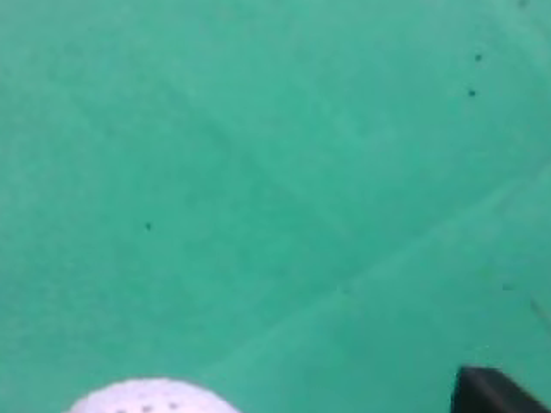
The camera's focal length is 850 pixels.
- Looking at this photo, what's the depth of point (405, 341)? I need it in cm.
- 15.7 cm
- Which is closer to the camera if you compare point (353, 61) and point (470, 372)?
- point (470, 372)
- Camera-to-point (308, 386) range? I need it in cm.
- 15.5 cm
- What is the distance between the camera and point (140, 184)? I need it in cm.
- 15.2 cm
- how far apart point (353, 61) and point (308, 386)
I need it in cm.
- 5.9 cm
